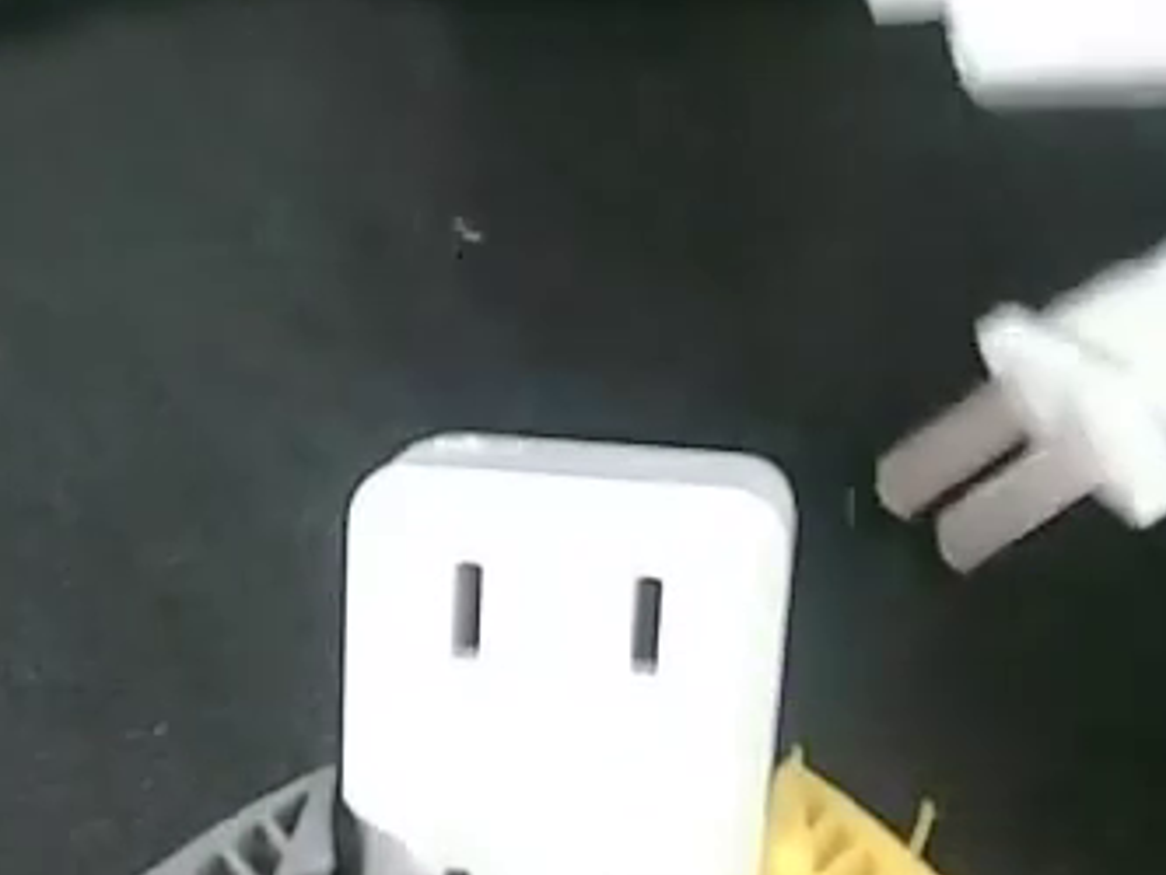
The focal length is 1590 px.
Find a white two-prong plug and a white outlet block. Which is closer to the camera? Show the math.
White two-prong plug: pixel (1153, 365), depth ≈ 14.0 cm
White outlet block: pixel (568, 610), depth ≈ 11.9 cm
Depths: 11.9 < 14.0
Closer: white outlet block
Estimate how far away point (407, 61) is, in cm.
15.4
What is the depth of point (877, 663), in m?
0.16
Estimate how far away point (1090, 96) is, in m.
0.14
